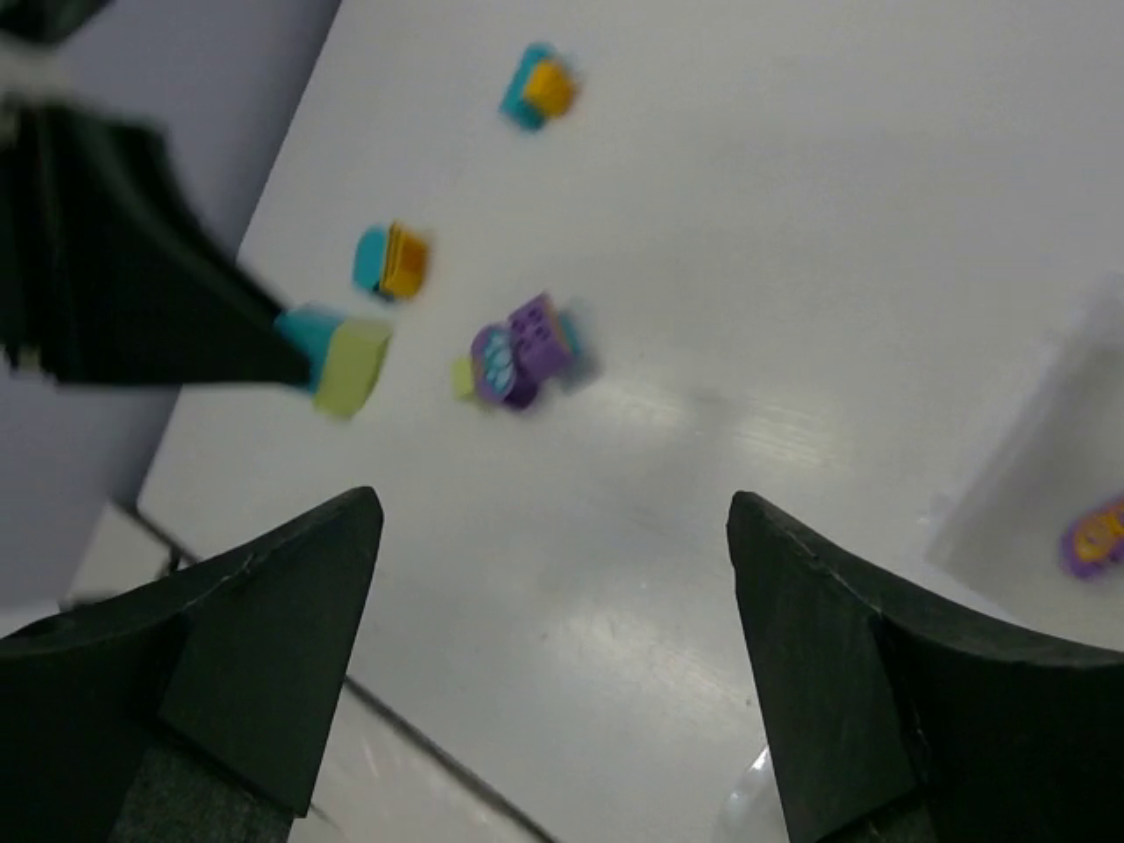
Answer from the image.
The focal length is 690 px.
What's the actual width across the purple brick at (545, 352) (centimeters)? 3.7 centimeters
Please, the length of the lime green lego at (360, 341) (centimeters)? 4.2 centimeters
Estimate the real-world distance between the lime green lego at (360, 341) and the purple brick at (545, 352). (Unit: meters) 0.217 meters
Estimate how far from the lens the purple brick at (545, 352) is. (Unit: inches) 19.2 inches
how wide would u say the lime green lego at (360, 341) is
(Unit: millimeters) 21 millimeters
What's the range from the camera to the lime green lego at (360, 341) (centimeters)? 28.1 centimeters
